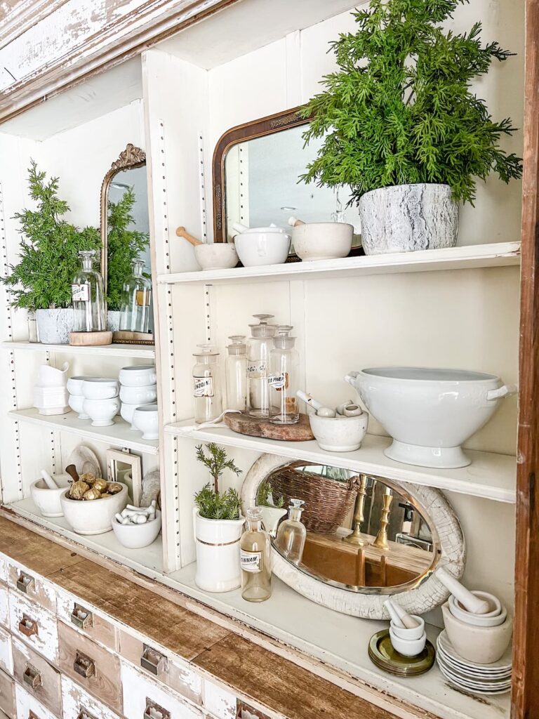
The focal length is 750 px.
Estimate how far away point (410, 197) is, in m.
1.521
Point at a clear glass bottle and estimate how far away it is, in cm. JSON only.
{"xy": [260, 366], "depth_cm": 198.7}
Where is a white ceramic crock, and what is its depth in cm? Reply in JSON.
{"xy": [429, 410], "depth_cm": 152.5}
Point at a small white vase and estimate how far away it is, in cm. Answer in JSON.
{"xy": [217, 552], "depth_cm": 195.8}
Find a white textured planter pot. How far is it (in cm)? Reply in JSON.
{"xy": [408, 218], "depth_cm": 153.1}
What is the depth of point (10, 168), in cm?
263.6
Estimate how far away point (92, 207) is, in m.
2.588
